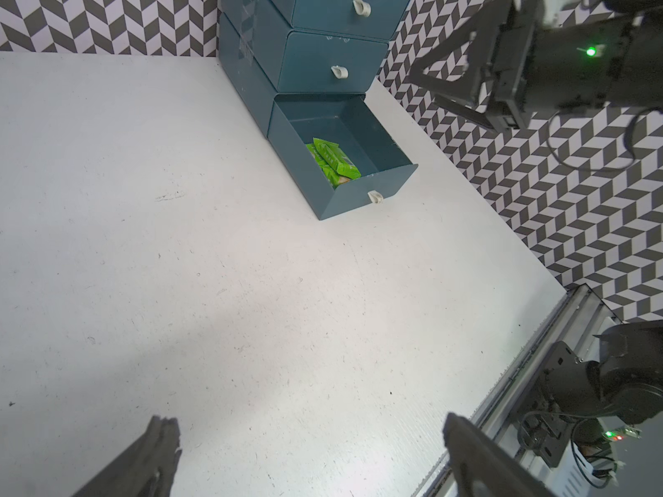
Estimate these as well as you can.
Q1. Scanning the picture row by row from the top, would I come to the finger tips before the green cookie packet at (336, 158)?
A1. No.

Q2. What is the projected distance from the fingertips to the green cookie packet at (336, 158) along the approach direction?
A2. Approximately 42.3 cm.

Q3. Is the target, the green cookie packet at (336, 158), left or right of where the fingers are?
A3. Right.

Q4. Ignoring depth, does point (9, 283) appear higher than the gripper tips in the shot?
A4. Yes.

